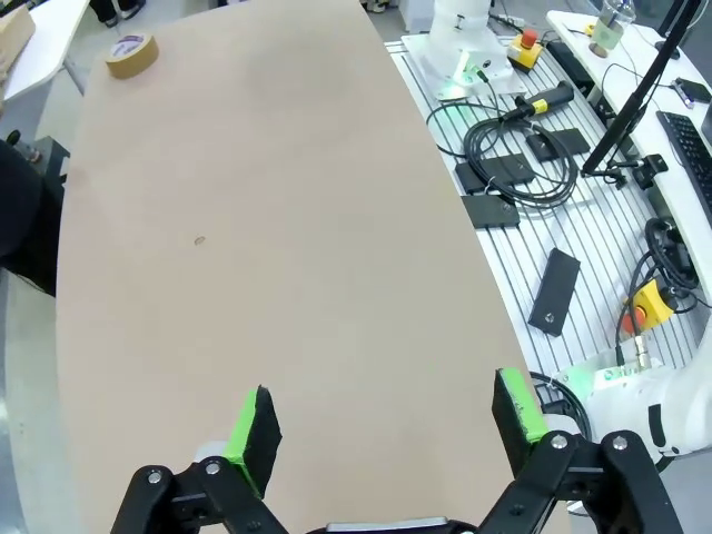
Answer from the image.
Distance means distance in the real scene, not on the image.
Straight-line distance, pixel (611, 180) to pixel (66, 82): two hundred seventy-six centimetres.
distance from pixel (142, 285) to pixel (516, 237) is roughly sixty centimetres
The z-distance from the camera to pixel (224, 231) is fifty-one centimetres.
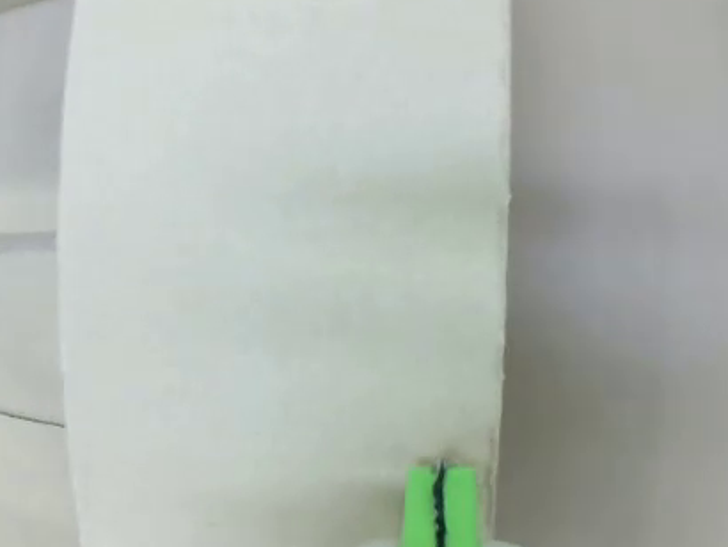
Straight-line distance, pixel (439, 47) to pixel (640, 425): eighteen centimetres.
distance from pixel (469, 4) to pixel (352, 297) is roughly seven centimetres
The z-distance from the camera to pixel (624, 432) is twenty-four centimetres.
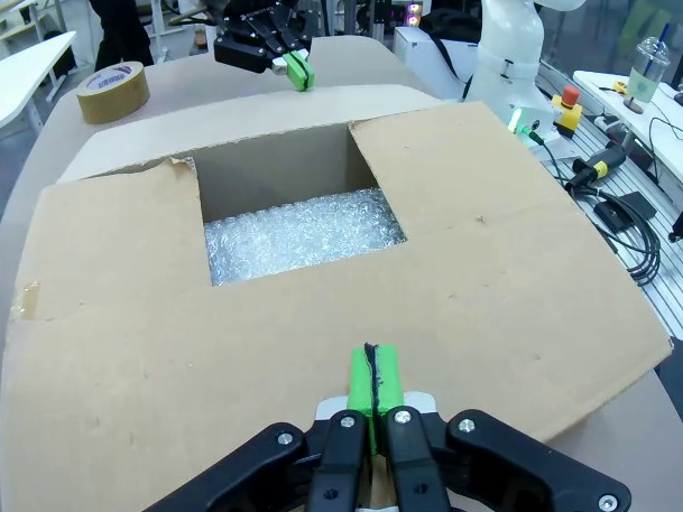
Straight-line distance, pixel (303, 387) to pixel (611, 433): twenty-four centimetres.
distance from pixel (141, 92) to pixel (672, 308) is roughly eighty-six centimetres
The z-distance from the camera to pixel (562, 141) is seventy-one centimetres.
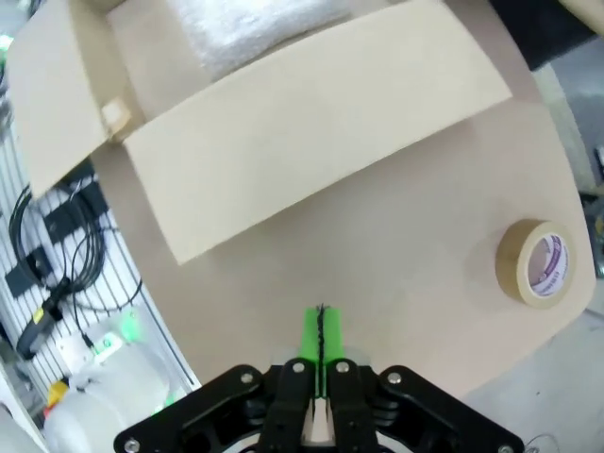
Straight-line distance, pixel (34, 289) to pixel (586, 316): two hundred twenty-two centimetres.
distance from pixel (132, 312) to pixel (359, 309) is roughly forty centimetres
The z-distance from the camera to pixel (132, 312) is fifty-four centimetres.
